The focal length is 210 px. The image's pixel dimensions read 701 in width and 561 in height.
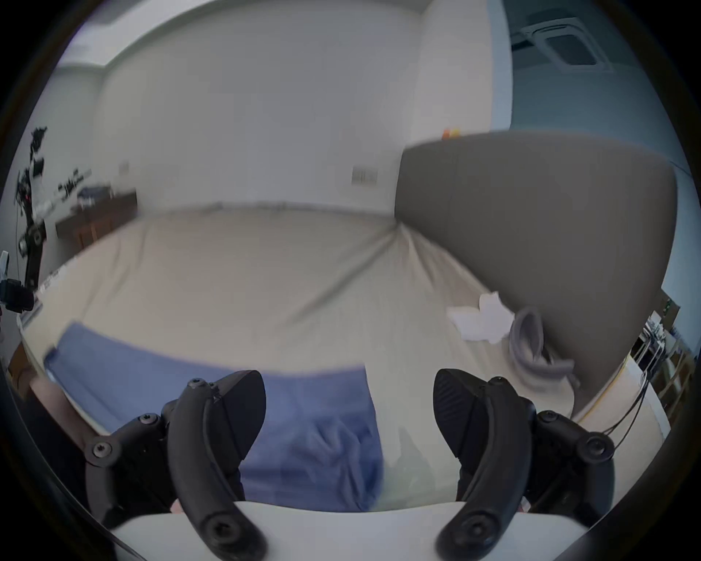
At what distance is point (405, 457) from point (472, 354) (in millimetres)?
234

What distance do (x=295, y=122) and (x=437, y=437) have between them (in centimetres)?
161.3

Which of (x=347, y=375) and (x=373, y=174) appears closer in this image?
(x=347, y=375)

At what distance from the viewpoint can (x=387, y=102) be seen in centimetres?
107.4

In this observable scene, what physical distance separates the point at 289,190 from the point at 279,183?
0.297ft

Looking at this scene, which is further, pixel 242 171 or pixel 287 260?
pixel 242 171

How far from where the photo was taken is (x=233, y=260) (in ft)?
1.864

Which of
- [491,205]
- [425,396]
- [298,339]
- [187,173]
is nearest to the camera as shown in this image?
[425,396]

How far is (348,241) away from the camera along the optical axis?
0.797 meters

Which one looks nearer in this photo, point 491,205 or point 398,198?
point 491,205

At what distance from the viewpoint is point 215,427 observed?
4.7 centimetres

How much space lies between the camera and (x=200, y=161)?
1095mm

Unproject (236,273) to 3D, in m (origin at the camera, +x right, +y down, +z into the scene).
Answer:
(-0.306, -0.019, 0.501)

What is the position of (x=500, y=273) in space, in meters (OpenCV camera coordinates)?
(0.431, -0.022, 0.499)

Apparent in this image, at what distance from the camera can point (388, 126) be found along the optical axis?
3.836 feet

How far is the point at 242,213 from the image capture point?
1117mm

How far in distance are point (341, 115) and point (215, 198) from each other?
3.548 feet

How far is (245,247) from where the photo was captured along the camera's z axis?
0.665m

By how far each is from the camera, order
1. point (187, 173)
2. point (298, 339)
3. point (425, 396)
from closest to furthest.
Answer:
point (425, 396)
point (298, 339)
point (187, 173)

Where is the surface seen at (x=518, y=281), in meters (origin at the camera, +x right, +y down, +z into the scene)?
(0.440, 0.003, 0.429)

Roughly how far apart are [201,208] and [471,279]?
1727 millimetres

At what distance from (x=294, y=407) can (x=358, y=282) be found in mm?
351

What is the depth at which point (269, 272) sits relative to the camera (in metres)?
0.525
